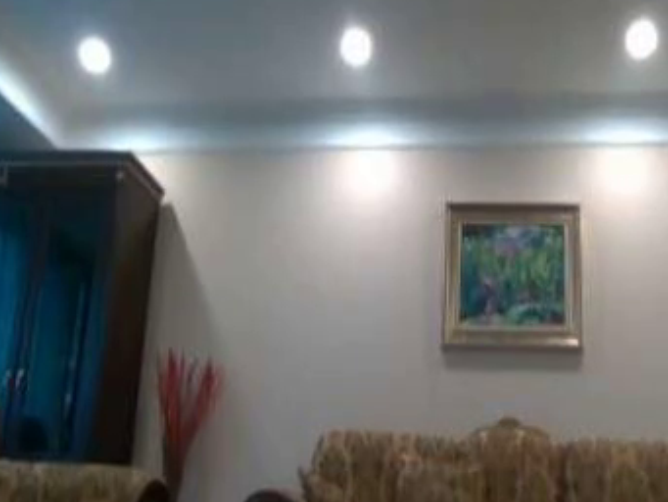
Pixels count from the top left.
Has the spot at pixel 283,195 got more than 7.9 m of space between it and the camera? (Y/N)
N

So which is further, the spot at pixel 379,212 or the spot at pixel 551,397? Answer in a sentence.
The farther one is the spot at pixel 379,212.

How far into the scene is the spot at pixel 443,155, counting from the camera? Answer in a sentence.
The spot at pixel 443,155 sits about 3.83 m away.

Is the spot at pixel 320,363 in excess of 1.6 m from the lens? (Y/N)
Y

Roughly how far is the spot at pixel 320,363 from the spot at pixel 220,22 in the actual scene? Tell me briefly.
approx 1.49 m

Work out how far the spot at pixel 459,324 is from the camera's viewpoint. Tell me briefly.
Depth: 3.53 m.

